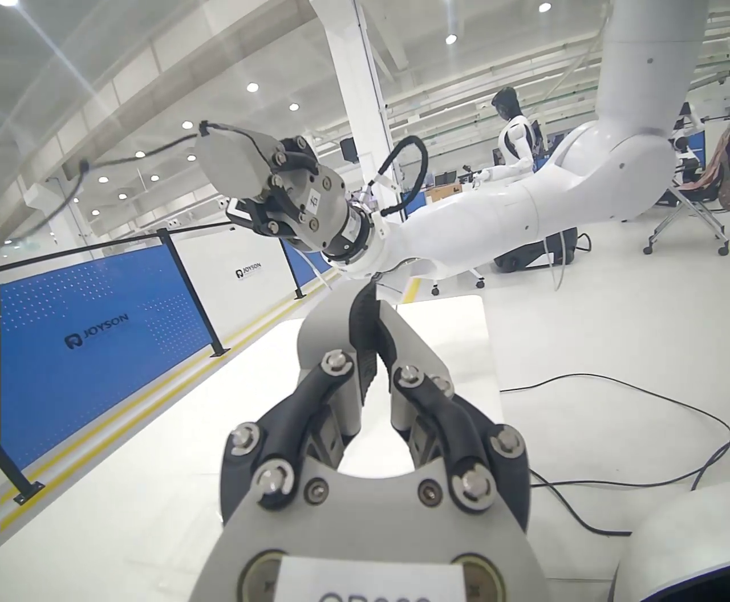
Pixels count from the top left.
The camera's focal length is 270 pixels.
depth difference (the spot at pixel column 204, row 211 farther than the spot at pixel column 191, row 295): 2.5 metres
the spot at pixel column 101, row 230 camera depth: 4.4 metres
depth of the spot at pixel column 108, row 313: 1.7 metres
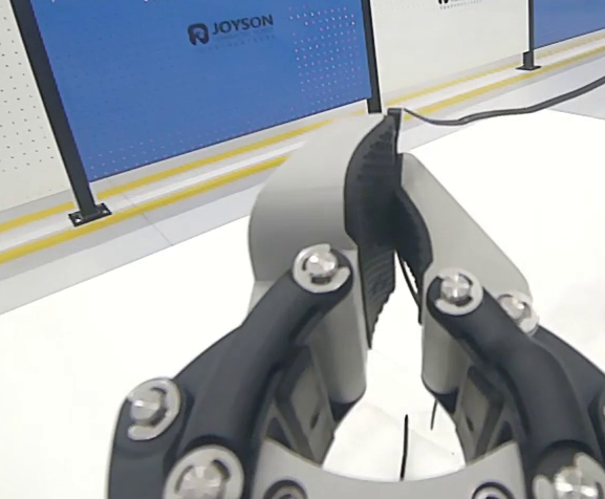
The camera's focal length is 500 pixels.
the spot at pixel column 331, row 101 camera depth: 2.4 metres
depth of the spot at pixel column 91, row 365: 0.4 metres
